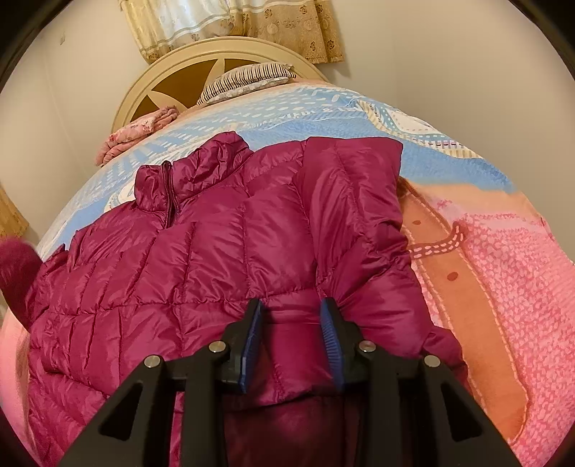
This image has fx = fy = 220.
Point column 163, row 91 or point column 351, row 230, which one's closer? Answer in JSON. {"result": "point column 351, row 230"}
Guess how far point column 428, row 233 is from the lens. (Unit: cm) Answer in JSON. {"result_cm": 14.0}
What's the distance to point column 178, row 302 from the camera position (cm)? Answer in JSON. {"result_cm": 13.1}
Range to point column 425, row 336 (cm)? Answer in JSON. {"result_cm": 8.7}
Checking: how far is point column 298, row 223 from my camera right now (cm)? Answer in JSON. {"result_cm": 15.2}
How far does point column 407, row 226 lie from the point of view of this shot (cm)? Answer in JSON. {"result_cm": 14.9}
